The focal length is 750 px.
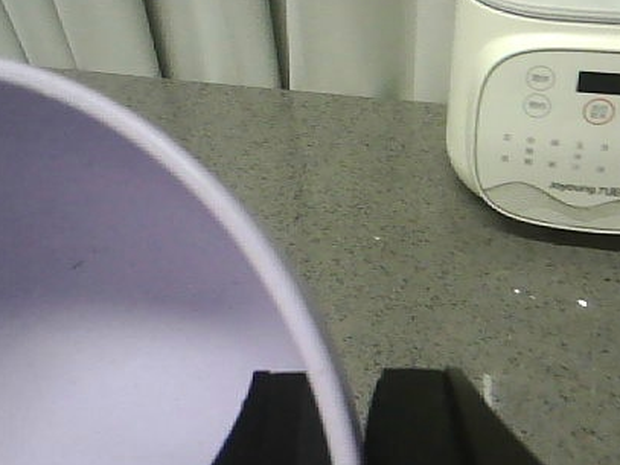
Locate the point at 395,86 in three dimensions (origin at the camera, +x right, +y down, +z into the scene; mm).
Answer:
(80, -138, 707)

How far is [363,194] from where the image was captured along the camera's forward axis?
595mm

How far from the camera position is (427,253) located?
0.53m

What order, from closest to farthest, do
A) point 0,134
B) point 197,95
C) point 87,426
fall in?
point 0,134 → point 87,426 → point 197,95

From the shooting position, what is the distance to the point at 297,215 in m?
0.58

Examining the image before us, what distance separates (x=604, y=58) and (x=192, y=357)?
14.18 inches

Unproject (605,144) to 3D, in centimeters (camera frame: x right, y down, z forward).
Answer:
(18.2, -5.5, 45.8)

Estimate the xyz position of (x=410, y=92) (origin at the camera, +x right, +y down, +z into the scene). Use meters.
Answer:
(0.094, -0.132, 0.704)

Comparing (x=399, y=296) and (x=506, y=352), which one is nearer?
(x=506, y=352)

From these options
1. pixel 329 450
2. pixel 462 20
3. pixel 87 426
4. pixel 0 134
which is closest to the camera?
pixel 329 450

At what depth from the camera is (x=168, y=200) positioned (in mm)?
129

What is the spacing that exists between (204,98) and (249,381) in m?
0.62

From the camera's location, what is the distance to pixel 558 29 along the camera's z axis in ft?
1.41

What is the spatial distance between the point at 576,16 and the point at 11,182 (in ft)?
1.23

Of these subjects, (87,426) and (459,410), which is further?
(87,426)

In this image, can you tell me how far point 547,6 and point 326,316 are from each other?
0.23m

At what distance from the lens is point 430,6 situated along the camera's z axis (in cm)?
64.0

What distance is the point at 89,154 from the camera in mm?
126

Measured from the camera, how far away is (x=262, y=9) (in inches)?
27.50

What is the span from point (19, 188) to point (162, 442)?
0.185 feet

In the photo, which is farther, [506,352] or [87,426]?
[506,352]

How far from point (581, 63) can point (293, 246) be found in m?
0.24

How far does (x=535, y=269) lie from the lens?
0.51 meters
